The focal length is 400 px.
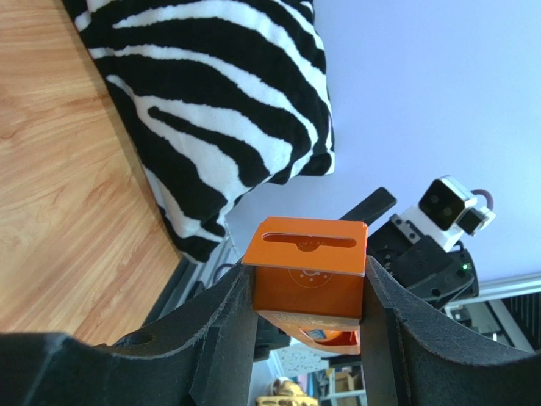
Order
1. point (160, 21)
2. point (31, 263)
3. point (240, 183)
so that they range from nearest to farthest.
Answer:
point (31, 263) → point (160, 21) → point (240, 183)

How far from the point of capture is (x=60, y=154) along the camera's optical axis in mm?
420

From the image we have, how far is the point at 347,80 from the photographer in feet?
2.305

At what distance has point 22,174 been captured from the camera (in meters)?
0.370

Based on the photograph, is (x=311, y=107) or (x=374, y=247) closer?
(x=374, y=247)

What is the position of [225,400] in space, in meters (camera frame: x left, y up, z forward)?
(0.009, -0.038, 0.077)

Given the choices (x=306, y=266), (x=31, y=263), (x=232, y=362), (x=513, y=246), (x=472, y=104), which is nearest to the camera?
(x=232, y=362)

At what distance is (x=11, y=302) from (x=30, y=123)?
0.541ft

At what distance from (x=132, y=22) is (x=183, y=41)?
0.057 metres

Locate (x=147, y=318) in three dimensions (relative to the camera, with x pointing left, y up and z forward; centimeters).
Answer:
(15.2, -14.5, 51.0)

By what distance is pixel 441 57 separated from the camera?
0.667 metres

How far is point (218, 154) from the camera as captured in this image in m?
0.540

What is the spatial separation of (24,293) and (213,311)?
0.322 meters

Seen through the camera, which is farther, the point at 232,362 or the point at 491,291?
the point at 491,291

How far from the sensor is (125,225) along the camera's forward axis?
0.505 meters

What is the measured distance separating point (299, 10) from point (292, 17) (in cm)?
2.8

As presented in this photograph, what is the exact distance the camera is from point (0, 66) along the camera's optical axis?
1.221 ft

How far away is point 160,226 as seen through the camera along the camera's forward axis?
1.933 ft

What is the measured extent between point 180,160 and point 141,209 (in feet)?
0.276

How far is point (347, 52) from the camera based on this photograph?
684 mm

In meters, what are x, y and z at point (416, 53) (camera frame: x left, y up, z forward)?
(-0.255, 0.260, 0.669)

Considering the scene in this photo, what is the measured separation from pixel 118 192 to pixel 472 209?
1.329ft

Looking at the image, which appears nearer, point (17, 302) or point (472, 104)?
point (17, 302)
